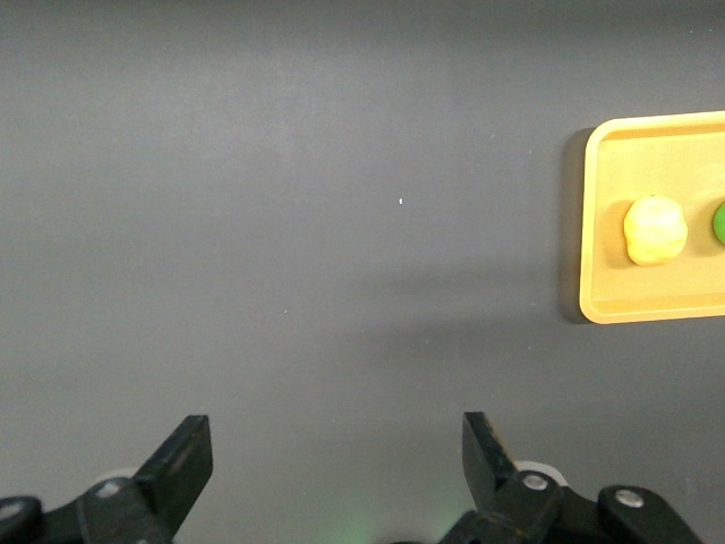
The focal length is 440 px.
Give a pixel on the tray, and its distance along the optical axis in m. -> <606, 306>, 0.61 meters
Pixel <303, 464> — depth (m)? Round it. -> 0.68 meters.
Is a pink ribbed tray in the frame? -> Nope.
